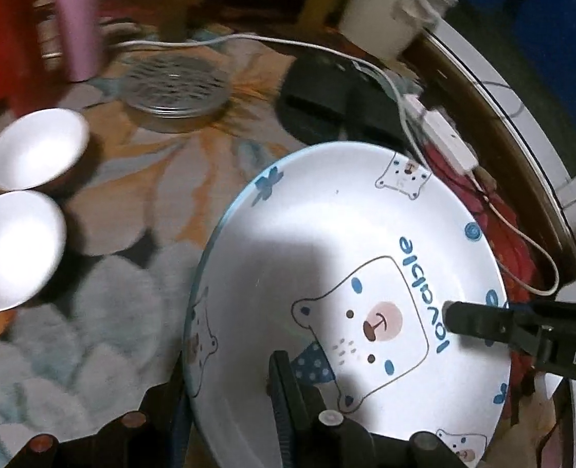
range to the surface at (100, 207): 0.273 meters
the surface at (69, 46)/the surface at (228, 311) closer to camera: the surface at (228, 311)
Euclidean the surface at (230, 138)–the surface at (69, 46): 0.253 meters
